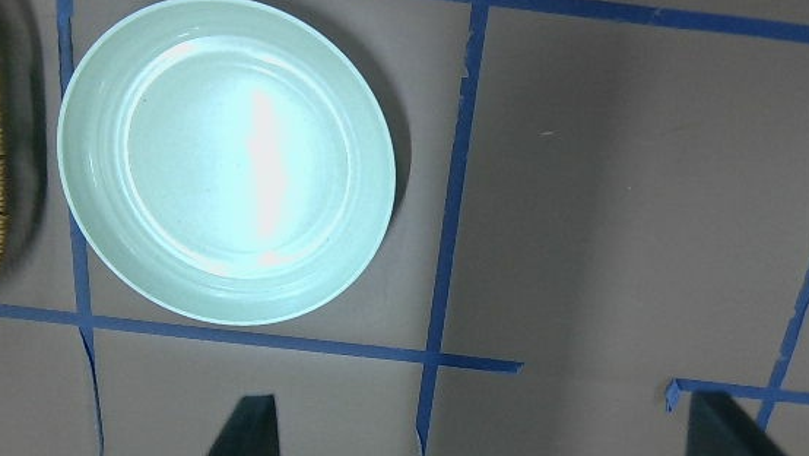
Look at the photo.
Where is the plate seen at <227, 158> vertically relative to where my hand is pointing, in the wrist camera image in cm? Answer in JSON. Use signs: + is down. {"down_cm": -3.6}
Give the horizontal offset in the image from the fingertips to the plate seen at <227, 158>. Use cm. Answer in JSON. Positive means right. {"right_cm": -14.1}
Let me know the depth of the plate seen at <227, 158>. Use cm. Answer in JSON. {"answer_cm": 41.2}
